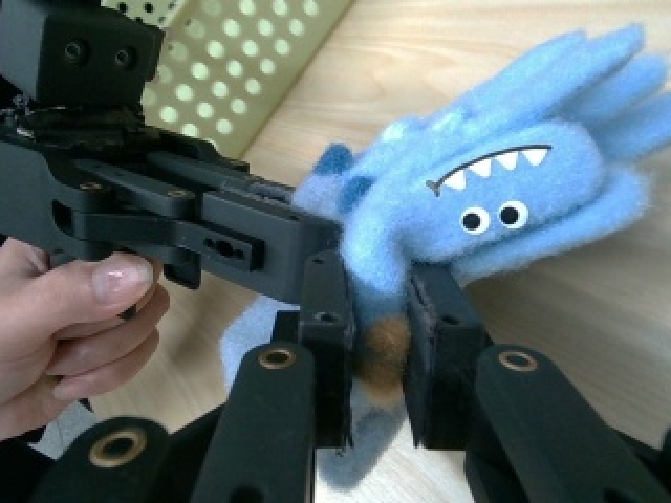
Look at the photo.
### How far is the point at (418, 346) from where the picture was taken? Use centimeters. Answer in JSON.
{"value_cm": 8}

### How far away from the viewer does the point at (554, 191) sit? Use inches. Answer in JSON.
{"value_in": 3}

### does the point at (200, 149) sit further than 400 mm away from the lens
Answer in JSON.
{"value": false}

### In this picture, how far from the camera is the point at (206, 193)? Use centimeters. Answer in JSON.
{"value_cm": 13}

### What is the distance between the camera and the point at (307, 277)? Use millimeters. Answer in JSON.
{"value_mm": 87}

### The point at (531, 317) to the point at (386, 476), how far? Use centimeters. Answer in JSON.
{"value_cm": 7}

